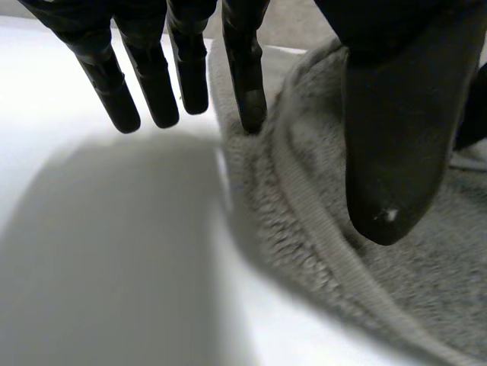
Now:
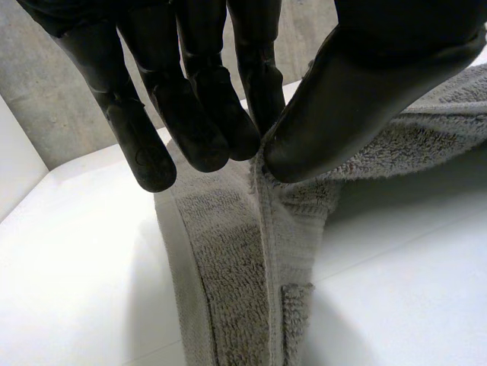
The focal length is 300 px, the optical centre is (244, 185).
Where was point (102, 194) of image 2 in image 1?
out of view
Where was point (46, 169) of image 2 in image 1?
out of view
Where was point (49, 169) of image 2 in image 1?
out of view
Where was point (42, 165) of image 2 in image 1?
out of view
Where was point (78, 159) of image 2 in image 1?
out of view
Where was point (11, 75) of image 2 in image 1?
out of view
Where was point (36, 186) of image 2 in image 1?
out of view
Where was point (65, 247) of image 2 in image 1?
out of view
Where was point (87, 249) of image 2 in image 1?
out of view
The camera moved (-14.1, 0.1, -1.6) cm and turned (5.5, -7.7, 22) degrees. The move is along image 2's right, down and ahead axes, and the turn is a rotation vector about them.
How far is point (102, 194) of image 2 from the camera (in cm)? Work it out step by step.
Same point in image 1: out of view, so can't triangulate
Depth ≈ 37.0 cm
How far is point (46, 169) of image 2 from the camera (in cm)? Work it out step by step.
Same point in image 1: out of view, so can't triangulate
Depth ≈ 58.0 cm
